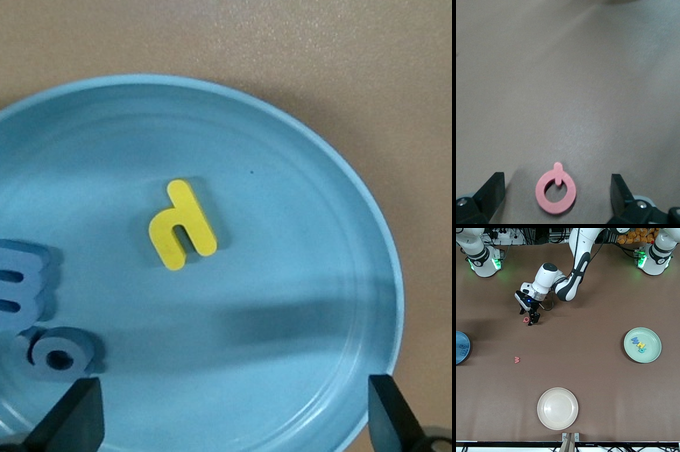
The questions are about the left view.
> Estimate the left/right move needed to align the gripper with the light blue plate at 285,287. Measure in inches.
0.8 inches to the right or so.
> Estimate the left/right move needed to align the gripper with the yellow letter at 182,224. Measure in inches.
0.9 inches to the left or so.
> In the direction the gripper is pointing, how far off is the light blue plate at 285,287 (inches)?
Close to 1.5 inches.
